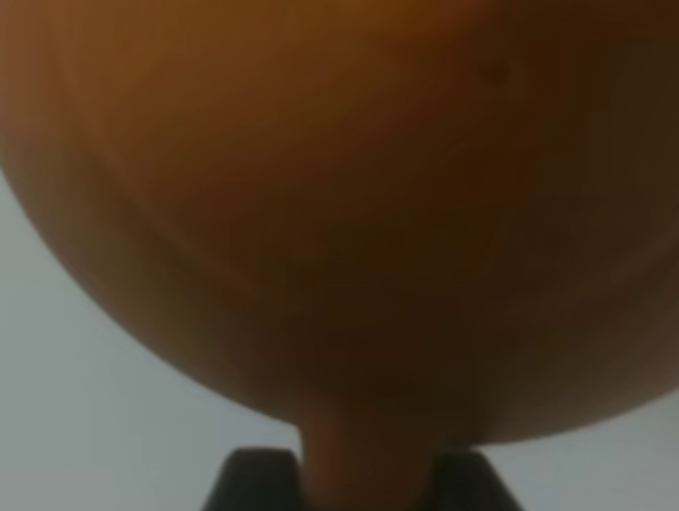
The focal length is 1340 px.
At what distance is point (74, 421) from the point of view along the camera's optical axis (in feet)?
1.365

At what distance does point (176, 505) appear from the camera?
0.420 metres

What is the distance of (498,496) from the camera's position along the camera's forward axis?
4.29 inches

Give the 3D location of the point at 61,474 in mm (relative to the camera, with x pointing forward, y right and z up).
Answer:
(411, -83, -65)

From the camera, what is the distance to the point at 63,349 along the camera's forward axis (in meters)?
0.421

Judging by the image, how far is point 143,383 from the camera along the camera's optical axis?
16.82 inches

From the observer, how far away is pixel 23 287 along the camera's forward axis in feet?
1.386

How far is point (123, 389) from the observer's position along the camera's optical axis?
0.424 meters

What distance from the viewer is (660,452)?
42.9 cm

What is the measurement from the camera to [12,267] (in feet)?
1.387
